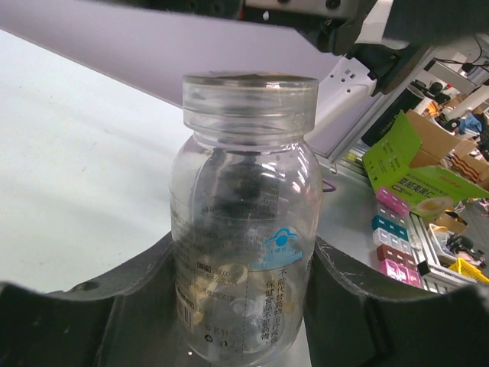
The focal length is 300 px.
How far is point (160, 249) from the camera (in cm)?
11.0
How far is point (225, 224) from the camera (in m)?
0.09
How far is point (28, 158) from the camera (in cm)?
45.0
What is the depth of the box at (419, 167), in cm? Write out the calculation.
Actual span ≈ 24.9 cm
Edges: (383, 137), (458, 200)
Span in pixels = √((458 − 383)² + (200 − 137)²) = 98 px
Depth = focal length × actual span / span in pixels = 300 × 24.9 / 98 = 76.2 cm
